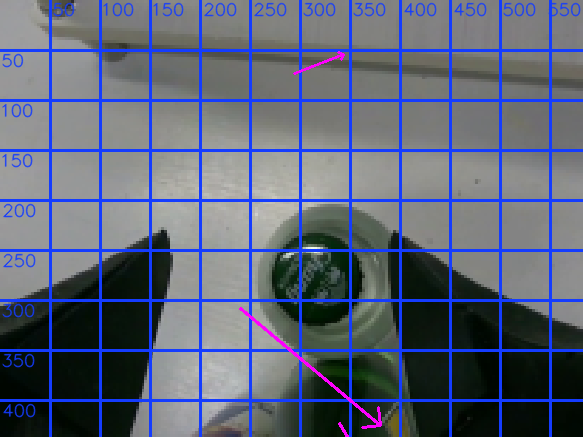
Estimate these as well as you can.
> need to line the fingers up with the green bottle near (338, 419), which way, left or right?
Right.
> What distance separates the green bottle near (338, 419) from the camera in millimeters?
167 millimeters.
